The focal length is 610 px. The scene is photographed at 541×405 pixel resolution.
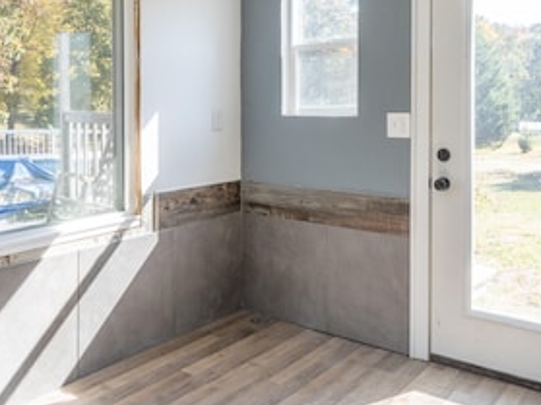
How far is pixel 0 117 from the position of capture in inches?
102

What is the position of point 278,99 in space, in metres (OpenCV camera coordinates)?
(0.04, -0.61, 3.56)

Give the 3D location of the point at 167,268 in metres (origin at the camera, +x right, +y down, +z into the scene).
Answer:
(-0.57, 0.35, 3.40)

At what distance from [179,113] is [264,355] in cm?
138

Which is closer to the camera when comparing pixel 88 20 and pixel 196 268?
pixel 88 20

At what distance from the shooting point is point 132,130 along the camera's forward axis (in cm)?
316

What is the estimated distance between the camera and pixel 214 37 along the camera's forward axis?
11.5 ft

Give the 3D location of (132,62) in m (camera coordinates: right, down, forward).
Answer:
(-0.72, -0.73, 3.09)

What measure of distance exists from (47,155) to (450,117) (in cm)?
192

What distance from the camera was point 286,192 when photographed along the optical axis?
11.9 ft

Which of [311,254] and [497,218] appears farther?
[311,254]

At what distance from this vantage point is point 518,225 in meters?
2.85

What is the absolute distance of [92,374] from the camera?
3047mm

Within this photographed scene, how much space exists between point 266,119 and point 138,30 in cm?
95

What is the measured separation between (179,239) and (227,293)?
0.56 metres

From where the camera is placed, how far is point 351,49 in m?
3.29

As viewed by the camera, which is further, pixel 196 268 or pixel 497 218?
pixel 196 268

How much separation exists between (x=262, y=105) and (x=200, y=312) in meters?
1.28

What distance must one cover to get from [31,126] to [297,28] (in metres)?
1.62

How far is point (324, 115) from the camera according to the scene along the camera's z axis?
11.2 feet

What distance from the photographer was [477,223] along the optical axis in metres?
2.95
